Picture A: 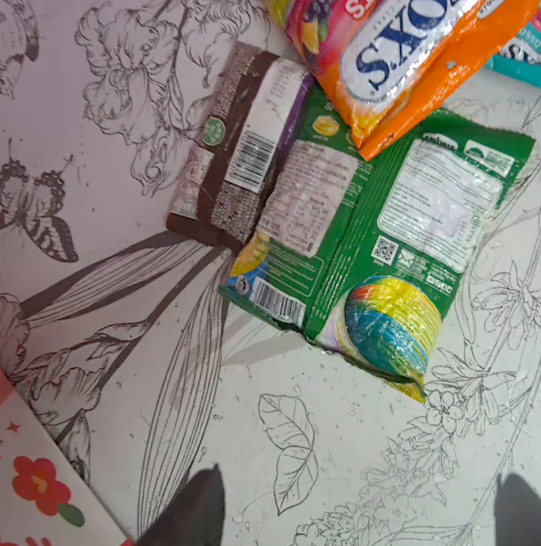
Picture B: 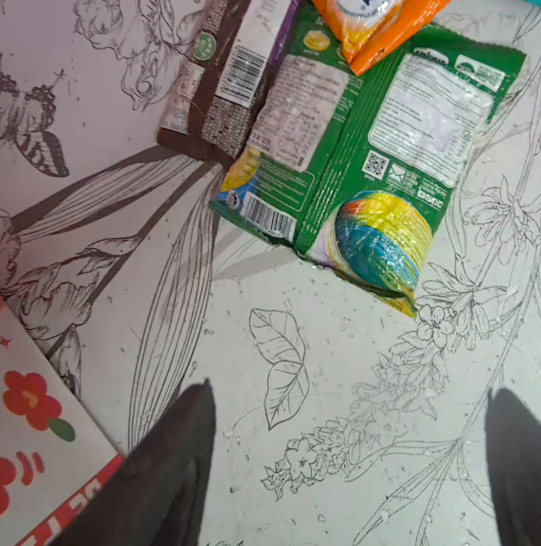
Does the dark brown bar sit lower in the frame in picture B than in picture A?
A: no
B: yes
A
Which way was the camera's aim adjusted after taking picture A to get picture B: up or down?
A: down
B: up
A
